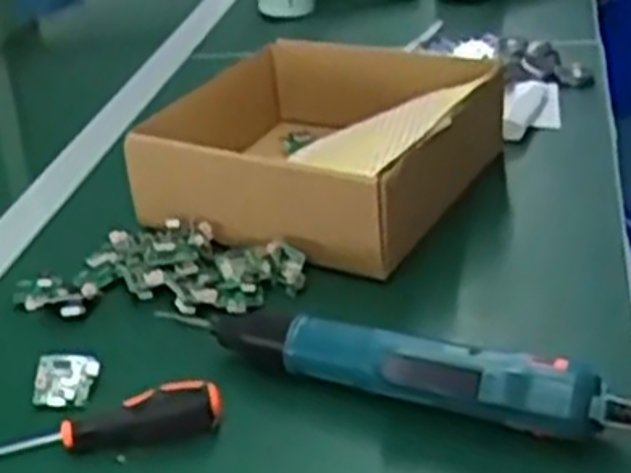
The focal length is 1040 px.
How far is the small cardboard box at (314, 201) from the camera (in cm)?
75.0
